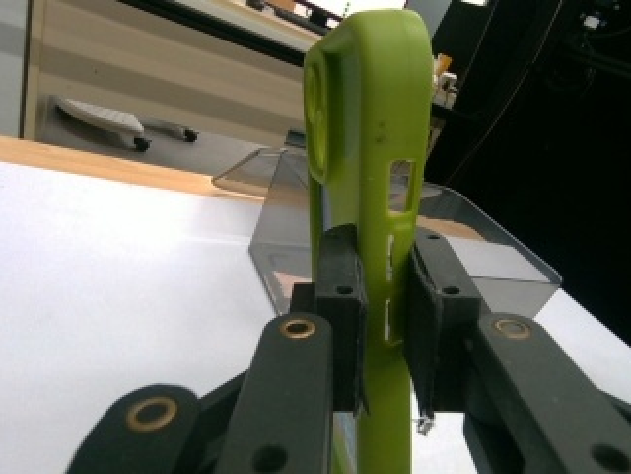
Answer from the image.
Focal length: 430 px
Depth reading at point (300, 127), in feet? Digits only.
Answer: 5.3
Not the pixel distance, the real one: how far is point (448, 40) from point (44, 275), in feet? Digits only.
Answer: 7.2
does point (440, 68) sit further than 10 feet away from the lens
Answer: no
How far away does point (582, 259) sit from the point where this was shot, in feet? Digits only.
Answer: 4.3
